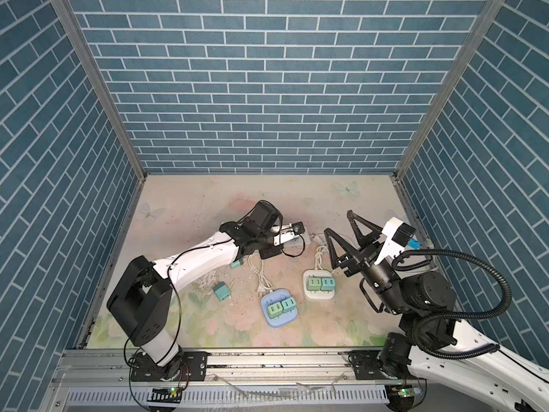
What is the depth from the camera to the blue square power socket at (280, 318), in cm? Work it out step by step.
Edges: (263, 319), (298, 316)
Real size ≈ 10.5 cm
Size in pixels = √((298 − 263)² + (319 − 316)²) = 35 px
Focal length ≈ 270 px
Depth = focal length × real size / size in pixels = 270 × 10.5 / 35 = 81.0 cm
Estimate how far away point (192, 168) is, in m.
1.257
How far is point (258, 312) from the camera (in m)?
0.850
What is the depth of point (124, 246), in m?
1.006
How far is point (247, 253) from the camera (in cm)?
63.1
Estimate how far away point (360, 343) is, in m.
0.795
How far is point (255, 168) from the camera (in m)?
1.251
